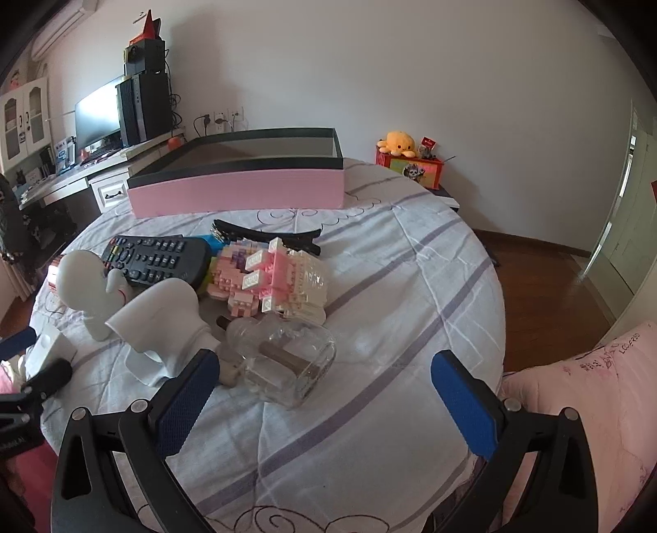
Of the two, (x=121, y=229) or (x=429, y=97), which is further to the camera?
(x=429, y=97)

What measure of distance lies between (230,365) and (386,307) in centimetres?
10.5

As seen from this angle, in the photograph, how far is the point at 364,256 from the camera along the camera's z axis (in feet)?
0.68

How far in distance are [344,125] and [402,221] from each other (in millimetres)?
1198

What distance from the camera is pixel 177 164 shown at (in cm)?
35.3

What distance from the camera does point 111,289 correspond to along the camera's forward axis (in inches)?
5.25

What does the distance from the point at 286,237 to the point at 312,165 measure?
101 millimetres

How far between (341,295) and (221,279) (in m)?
0.08

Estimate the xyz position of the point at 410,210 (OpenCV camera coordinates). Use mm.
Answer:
(102, -83, 278)

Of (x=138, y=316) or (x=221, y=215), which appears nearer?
(x=138, y=316)

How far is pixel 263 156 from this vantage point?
0.44 m

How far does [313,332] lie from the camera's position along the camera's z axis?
0.15m

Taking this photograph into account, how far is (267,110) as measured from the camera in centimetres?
110.5

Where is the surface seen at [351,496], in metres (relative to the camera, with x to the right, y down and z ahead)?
(0.012, 0.093, 0.079)

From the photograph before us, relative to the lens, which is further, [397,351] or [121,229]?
[121,229]

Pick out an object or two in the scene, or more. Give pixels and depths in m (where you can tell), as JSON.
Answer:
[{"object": "clear glass bottle", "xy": [283, 361]}, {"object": "pink-and-white brick model", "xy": [275, 283], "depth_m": 0.136}]

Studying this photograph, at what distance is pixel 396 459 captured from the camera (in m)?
0.09

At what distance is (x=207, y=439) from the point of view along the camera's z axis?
96mm
